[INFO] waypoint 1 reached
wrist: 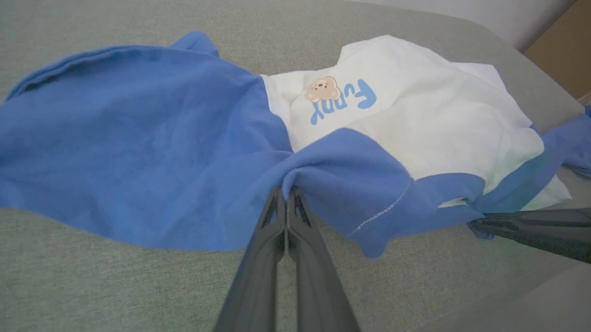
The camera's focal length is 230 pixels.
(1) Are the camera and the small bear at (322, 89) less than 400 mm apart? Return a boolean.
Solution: True
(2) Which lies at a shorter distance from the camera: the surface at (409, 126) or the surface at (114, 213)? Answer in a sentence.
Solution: Of the surface at (409, 126) and the surface at (114, 213), nearest the camera position is the surface at (114, 213).
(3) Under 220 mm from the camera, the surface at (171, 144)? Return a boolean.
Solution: True
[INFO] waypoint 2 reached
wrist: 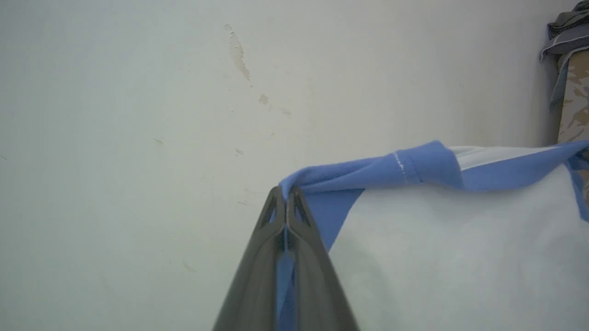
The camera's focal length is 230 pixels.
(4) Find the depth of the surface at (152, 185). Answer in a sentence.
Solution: In camera coordinates, the surface at (152, 185) has a depth of 277 mm.
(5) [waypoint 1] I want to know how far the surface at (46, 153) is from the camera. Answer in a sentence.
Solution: The picture puts the surface at (46, 153) at a depth of 127 mm.
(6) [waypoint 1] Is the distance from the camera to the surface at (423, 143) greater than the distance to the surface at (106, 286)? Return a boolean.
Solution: True
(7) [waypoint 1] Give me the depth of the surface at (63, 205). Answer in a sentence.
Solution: The distance between the lens and the surface at (63, 205) is 131 mm.
